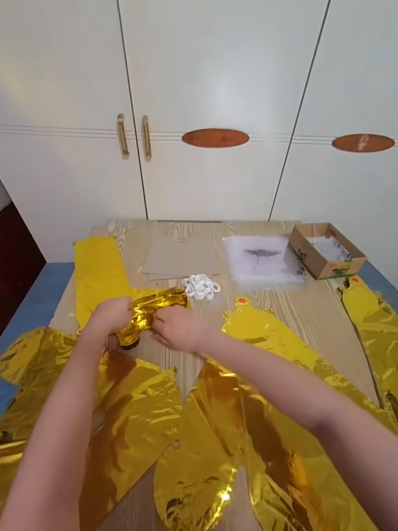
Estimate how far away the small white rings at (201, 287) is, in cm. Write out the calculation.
Edge pixels: (182, 286), (220, 286)
Physical size: about 9.7 cm
Size in pixels = 220 - 182 = 38 px
Focal length: about 220 px
Distance from the camera = focal length * physical size / size in pixels = 220 * 9.7 / 38 = 56.2 cm
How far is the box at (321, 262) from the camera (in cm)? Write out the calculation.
Edge pixels: (296, 224), (353, 276)
Physical size: about 23.0 cm
Size in pixels = sqrt((353 - 296)^2 + (276 - 224)^2) = 77 px
Distance from the camera = focal length * physical size / size in pixels = 220 * 23.0 / 77 = 65.7 cm
